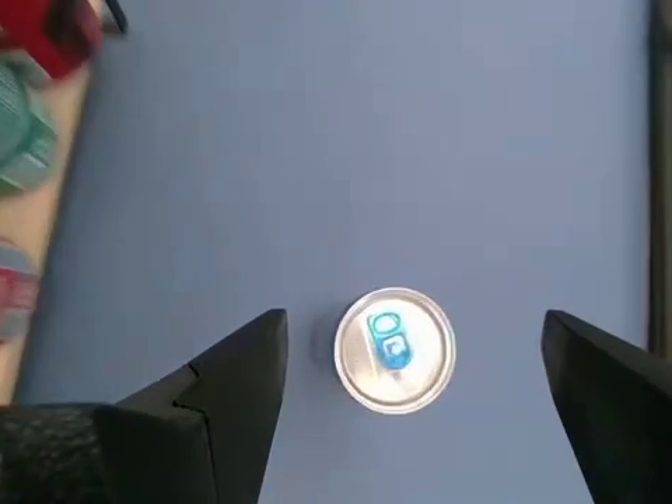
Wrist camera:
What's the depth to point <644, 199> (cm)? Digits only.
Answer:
36.2
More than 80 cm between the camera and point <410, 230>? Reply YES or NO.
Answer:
NO
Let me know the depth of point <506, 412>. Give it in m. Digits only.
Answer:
0.320
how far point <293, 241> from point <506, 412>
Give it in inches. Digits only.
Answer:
7.8
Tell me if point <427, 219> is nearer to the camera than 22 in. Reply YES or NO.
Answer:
YES
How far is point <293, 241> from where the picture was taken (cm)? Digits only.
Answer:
32.4
